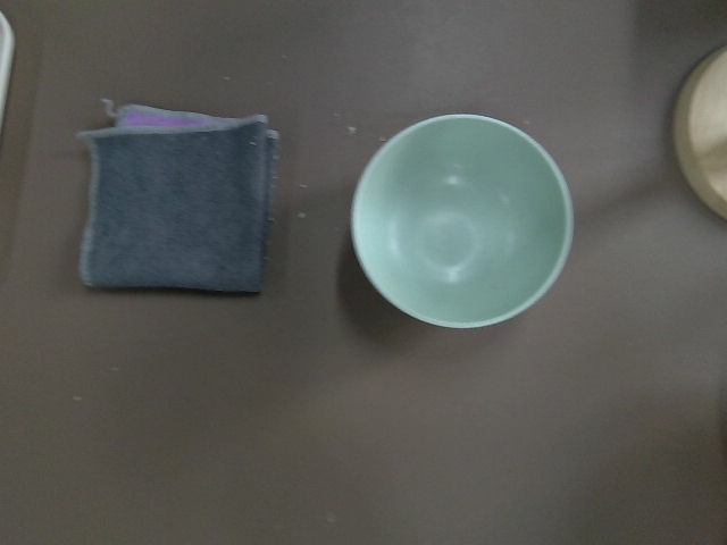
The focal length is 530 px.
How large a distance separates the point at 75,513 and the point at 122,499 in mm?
32

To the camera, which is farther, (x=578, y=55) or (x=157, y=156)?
(x=578, y=55)

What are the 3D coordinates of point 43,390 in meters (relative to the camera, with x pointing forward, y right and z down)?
(0.362, -0.222, 0.082)

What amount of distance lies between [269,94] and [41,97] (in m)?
0.17

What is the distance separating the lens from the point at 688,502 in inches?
14.15

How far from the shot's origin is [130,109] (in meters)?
0.37

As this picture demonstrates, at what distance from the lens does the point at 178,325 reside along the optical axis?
0.37 meters

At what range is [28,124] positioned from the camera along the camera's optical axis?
15.06 inches

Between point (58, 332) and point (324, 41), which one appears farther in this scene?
point (324, 41)

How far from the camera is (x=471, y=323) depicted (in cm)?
31.5

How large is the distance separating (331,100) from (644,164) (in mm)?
236

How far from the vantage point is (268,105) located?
1.272ft

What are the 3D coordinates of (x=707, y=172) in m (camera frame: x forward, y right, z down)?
(0.374, 0.244, -0.071)

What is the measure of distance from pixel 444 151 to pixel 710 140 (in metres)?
0.20

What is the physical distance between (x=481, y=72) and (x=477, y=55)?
0.01 m

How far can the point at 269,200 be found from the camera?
376mm

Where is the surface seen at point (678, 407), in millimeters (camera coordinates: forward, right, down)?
(367, 220, 96)

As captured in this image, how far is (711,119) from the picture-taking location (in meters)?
0.38

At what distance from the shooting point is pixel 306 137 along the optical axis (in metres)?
0.39

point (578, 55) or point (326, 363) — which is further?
point (578, 55)

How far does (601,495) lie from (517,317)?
0.13 m
